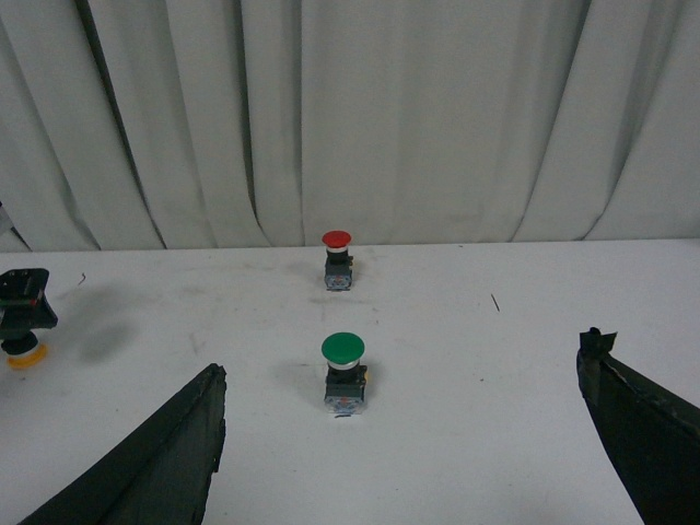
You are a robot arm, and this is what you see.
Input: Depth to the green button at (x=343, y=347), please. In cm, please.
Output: It's 38.9 cm away.
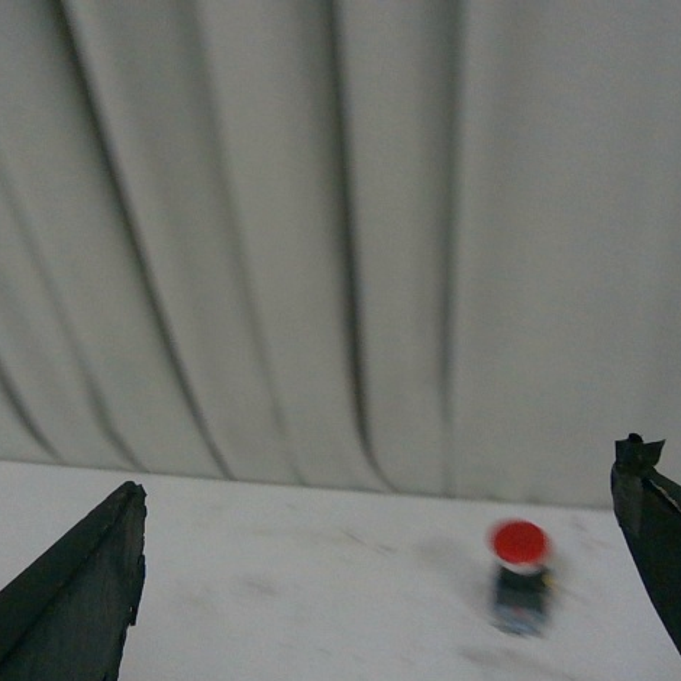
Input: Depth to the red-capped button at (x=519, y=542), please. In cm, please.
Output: It's 37.2 cm away.
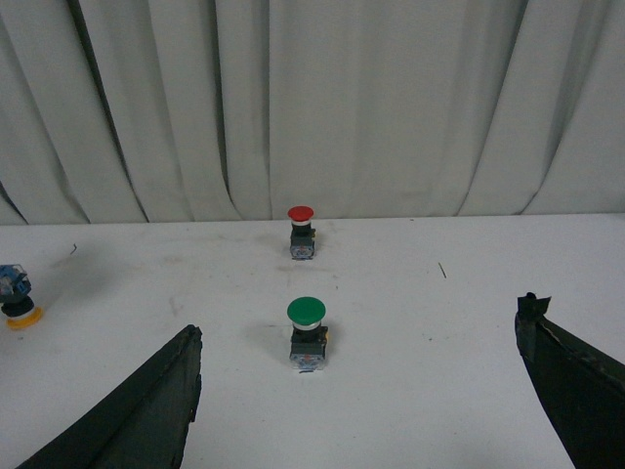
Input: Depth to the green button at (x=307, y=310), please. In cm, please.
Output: It's 38.8 cm away.
